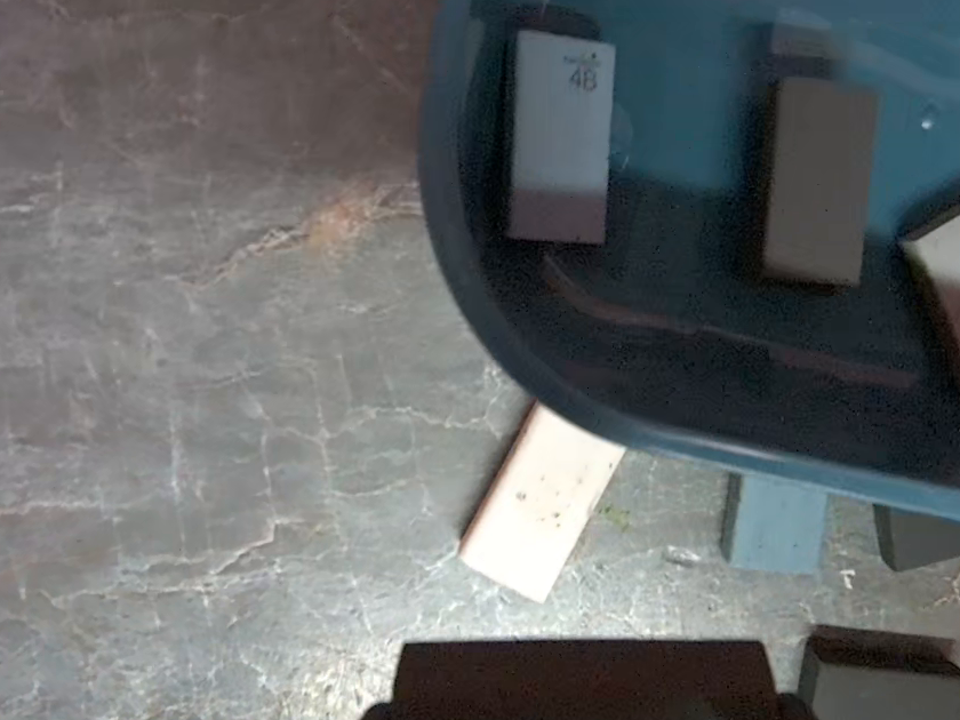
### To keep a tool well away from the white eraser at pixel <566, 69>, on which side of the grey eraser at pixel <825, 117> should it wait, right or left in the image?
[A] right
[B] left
A

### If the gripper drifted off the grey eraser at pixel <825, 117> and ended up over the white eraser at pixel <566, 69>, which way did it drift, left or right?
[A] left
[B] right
A

